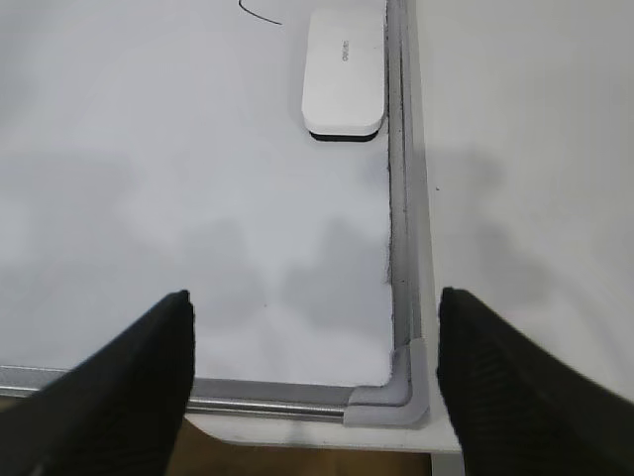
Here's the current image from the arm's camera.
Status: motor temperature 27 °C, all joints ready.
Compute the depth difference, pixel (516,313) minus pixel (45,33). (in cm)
-14.3 centimeters
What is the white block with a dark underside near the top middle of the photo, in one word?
Eraser
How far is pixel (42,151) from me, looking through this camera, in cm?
37.7 centimeters
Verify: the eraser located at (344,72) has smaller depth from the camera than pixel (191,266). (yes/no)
no
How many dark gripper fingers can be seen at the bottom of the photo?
There are two dark gripper fingers.
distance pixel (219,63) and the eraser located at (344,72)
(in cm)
11.1 centimeters
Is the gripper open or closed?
It is open.
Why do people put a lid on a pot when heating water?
A lid keeps the heat in so the water boils sooner.
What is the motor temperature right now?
27 °C
